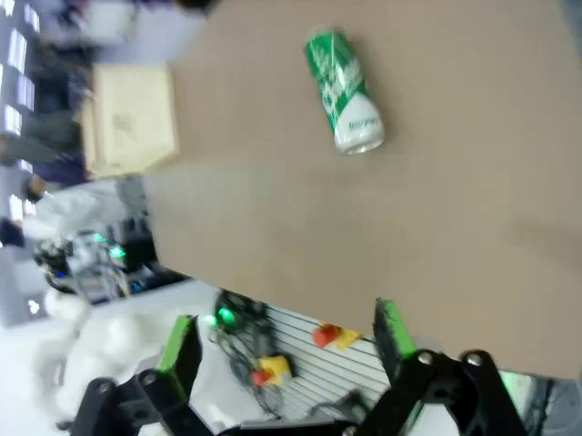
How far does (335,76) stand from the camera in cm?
31.1

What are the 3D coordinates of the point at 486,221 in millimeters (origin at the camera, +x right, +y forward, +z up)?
(181, 265, 3)

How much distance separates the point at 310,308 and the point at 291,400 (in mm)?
524

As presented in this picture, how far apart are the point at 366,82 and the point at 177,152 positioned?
0.592 m

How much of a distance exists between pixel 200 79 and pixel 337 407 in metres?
0.805

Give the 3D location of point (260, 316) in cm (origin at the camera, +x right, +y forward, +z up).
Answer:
(-8.4, 86.5, -25.2)

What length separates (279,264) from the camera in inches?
21.07

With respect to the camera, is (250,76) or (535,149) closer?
(535,149)

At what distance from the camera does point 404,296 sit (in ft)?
1.166

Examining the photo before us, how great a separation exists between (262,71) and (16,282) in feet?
18.301

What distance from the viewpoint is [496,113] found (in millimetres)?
237

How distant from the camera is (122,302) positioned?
5.984 ft

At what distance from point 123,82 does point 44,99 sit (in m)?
4.211

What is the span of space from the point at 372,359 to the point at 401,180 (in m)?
0.407

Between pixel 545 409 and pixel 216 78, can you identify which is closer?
pixel 545 409

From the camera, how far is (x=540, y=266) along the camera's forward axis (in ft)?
0.750

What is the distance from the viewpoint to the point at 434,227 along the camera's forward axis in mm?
312

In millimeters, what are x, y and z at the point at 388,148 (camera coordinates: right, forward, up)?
(105, 336, 82)

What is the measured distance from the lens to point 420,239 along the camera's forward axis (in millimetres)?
326

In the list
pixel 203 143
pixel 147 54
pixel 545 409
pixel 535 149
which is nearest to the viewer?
pixel 535 149

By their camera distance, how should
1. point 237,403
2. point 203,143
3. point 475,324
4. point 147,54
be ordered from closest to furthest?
1. point 475,324
2. point 203,143
3. point 237,403
4. point 147,54

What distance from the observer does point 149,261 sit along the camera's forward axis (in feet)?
10.264

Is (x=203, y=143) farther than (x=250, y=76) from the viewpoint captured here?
Yes
